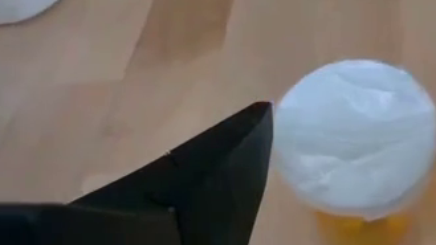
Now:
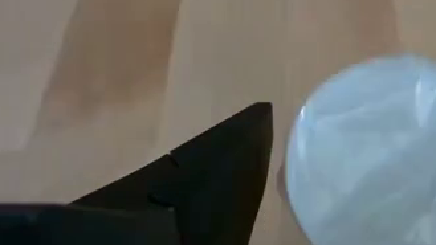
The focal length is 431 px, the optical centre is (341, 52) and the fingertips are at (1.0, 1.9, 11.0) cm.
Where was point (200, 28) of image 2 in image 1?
[250, 7]
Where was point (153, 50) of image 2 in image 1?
[214, 21]
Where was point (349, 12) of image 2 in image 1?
out of view
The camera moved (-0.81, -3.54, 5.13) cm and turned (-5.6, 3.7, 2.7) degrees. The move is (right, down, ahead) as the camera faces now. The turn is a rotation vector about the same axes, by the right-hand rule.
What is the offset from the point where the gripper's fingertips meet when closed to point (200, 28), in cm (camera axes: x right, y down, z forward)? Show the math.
Match in image 1: (250, 7)
Lens distortion: small
With the camera's turn undone = (250, 7) rotated by (5.6, -3.7, -2.7) degrees = (216, -32)
Shift in y = -32 − 28 = -60 px
Pixels from centre = -32 − 52 = -84 px
Depth = (focal length × move down − pixels from centre × move ahead) ÷ shift = (431 × (-3.54) − (-84) × 5.13) ÷ (-60) = (-1525.74 − (-430.92)) ÷ (-60) = -1094.82 ÷ (-60) = 18.2 cm
Right of the camera = (x − centre x) × depth ÷ focal length = (200 − 341) × 18.2 ÷ 431 = -6.0 cm
Down from the camera = (y − centre y) × depth ÷ focal length = (28 − 52) × 18.2 ÷ 431 = -1.0 cm
From the fingertips = (right, down, depth) − fingertips = (-6.0, -1.0, 18.2) − (1.0, 1.9, 11.0) = (-7.0, -2.9, 7.2) cm
Between the fingers? no
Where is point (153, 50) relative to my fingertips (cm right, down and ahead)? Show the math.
Match in image 1: (214, 21)
Lens distortion: small
With the camera's turn undone = (214, 21) rotated by (5.6, -3.7, -2.7) degrees = (179, -16)
Shift in y = -16 − 50 = -66 px
Pixels from centre = -16 − 52 = -68 px
Depth = (focal length × move down − pixels from centre × move ahead) ÷ shift = (431 × (-3.54) − (-68) × 5.13) ÷ (-66) = (-1525.74 − (-348.84)) ÷ (-66) = -1176.9 ÷ (-66) = 17.8 cm
Right of the camera = (x − centre x) × depth ÷ focal length = (153 − 341) × 17.8 ÷ 431 = -7.8 cm
Down from the camera = (y − centre y) × depth ÷ focal length = (50 − 52) × 17.8 ÷ 431 = -0.1 cm
From the fingertips = (right, down, depth) − fingertips = (-7.8, -0.1, 17.8) − (1.0, 1.9, 11.0) = (-8.8, -2.0, 6.8) cm
Between the fingers? no
